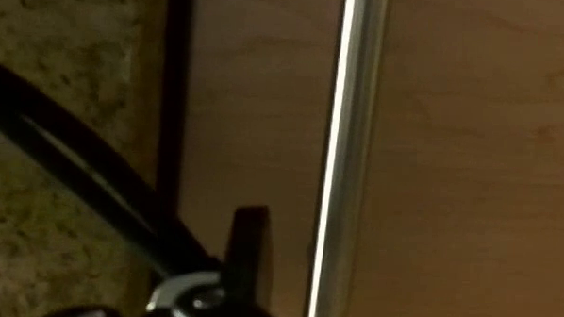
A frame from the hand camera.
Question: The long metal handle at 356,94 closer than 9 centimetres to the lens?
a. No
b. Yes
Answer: a

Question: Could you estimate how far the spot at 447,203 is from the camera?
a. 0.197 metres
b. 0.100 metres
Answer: a

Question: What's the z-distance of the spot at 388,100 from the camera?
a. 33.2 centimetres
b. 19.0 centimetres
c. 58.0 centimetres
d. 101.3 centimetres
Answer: b

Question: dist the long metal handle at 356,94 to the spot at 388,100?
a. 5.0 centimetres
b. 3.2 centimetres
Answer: b

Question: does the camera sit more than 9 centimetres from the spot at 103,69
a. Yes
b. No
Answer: a

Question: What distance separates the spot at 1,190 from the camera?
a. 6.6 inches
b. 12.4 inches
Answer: a

